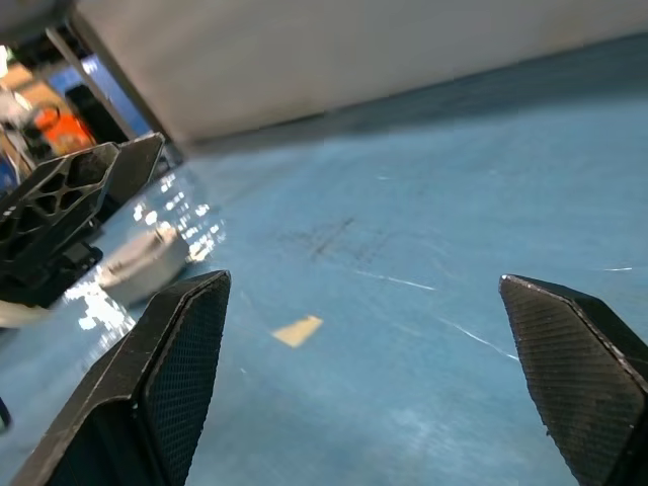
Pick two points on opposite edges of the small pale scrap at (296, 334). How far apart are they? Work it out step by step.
Real size ≈ 3.1 cm
Endpoints: (282, 341), (322, 322)
Apparent size = √((322 - 282)² + (341 - 322)²) = 44 px
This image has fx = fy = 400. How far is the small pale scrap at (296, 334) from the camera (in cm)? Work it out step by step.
Distance from the camera = focal length × real size / apparent size = 400 × 3.1 / 44 = 28.2 cm
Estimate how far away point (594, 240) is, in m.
0.22
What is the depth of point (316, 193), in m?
0.45
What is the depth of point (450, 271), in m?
0.25
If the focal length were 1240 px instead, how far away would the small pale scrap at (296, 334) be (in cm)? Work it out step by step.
Distance from the camera = focal length × real size / apparent size = 1240 × 3.1 / 44 = 87.4 cm
